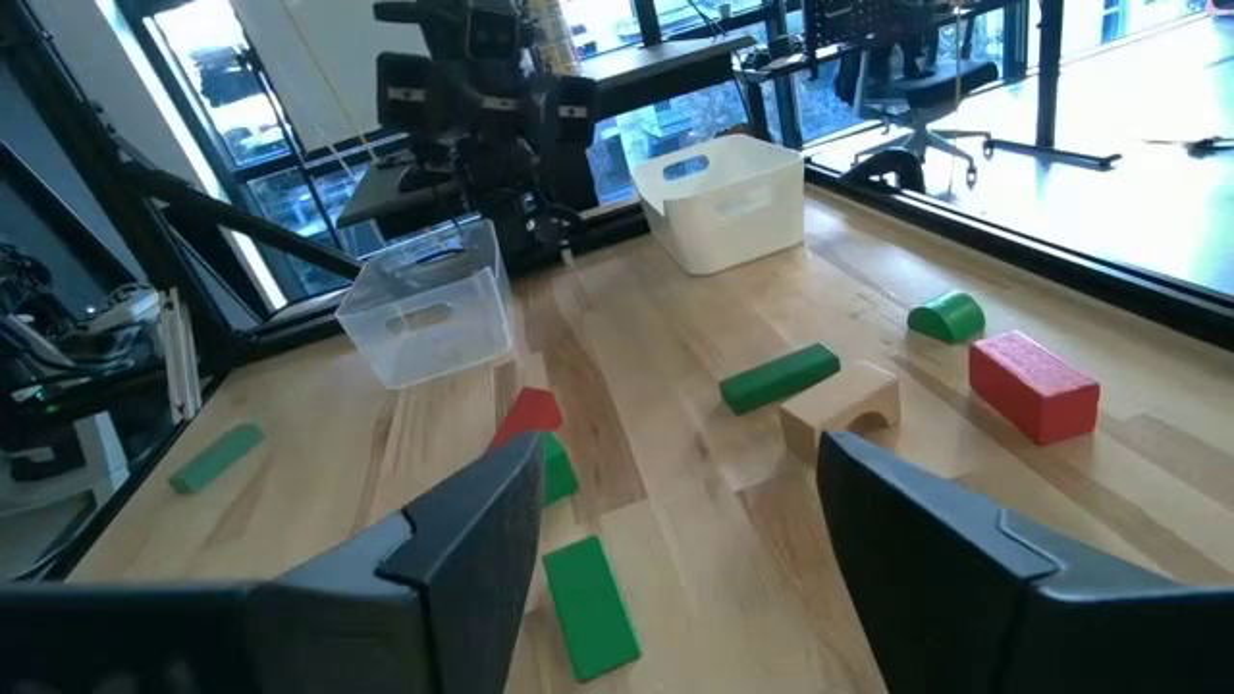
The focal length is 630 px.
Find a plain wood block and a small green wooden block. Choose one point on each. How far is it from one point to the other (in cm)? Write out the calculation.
Plain wood block: at (858, 394), depth ≈ 34.1 cm
Small green wooden block: at (949, 319), depth ≈ 40.5 cm
Offset across the image ≈ 9.4 cm
Depth offset = 40.5 − 34.1 = 6.4 cm
Total distance = √(offset across the image² + depth offset²) = √(9.4² + 6.4²) = 11.4 cm
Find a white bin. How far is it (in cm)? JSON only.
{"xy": [722, 189], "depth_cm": 56.4}
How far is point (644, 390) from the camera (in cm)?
45.8
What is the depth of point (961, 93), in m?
3.08
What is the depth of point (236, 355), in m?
0.72
